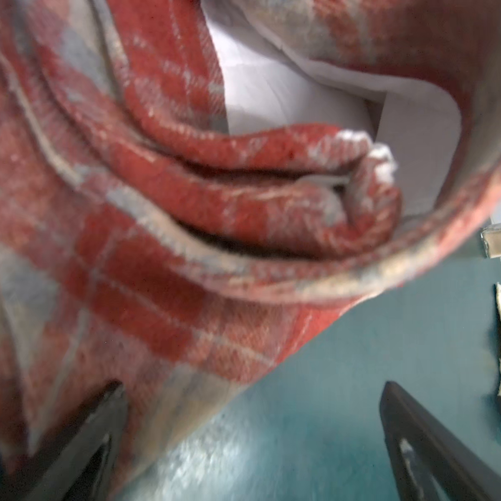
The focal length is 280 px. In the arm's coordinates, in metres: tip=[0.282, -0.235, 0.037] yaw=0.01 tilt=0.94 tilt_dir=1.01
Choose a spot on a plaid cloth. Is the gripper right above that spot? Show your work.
Plaid cloth: at (68, 286)
Going straight down, the gripper lands at: (205, 390)
Error right in the image ≈ -0.056 m
Error up in the image ≈ 0.035 m
Image right, in the arm's axes = (cos(yaw), sin(yaw)) = (cos(0.01), sin(0.01)) = (1.000, 0.010)
Image up, in the arm's axes = (-sin(yaw), cos(yaw)) = (-0.010, 1.000)
Move = error right · image right + error up · image up = -0.056 · (1.000, 0.010) + 0.035 · (-0.010, 1.000) = (-0.056, 0.034) m
Goal = tip + move = (0.282, -0.235) + (-0.056, 0.034) = (0.226, -0.201) m
Distance to move = √((-0.056)² + 0.034²) = 0.066 m
Lined up (within 0.02 m)? 0.066 ≥ 0.02, so no
